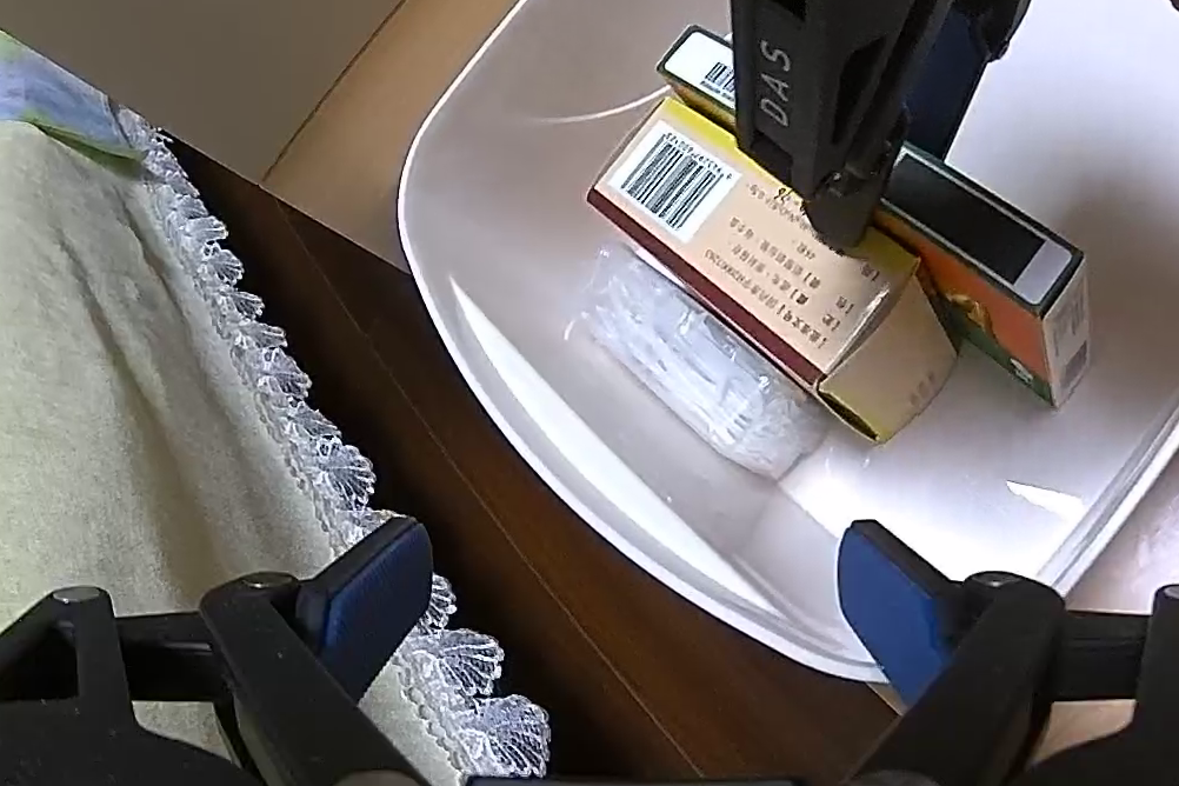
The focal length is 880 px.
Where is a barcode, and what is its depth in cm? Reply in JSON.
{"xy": [678, 181], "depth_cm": 26.7}
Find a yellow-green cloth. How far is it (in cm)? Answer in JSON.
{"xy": [44, 415], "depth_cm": 33.0}
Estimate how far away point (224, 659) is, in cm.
8.2
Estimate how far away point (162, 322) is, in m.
0.529
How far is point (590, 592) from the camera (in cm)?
56.3
